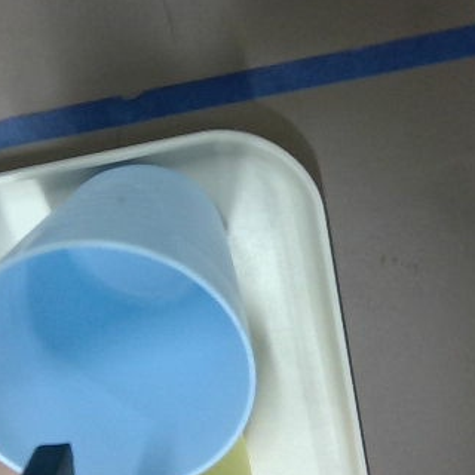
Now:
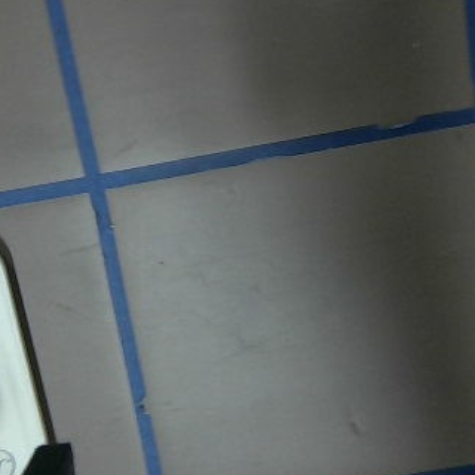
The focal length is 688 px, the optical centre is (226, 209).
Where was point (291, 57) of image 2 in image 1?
out of view
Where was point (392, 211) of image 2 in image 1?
out of view
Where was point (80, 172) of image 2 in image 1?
[473, 15]
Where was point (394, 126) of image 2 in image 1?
out of view
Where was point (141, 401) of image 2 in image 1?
out of view
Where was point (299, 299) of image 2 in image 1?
out of view
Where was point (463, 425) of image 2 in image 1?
out of view
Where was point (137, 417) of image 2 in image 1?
out of view
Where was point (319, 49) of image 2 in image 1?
out of view
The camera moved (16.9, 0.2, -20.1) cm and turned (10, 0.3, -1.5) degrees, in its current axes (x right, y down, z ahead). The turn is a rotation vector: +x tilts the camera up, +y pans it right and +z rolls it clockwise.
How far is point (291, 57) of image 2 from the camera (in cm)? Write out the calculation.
Match in image 1: out of view, so can't triangulate
Depth by eye: about 40.9 cm
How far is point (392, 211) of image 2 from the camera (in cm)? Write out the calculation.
Match in image 1: out of view, so can't triangulate
Depth by eye: about 42.9 cm
